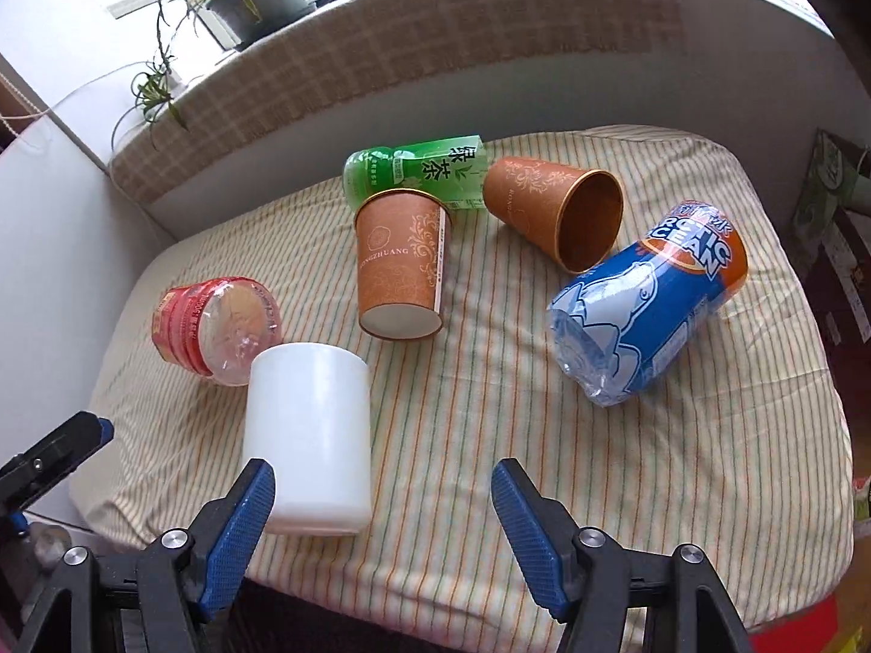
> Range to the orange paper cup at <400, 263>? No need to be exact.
It's 21 centimeters away.
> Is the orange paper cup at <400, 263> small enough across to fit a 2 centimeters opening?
No
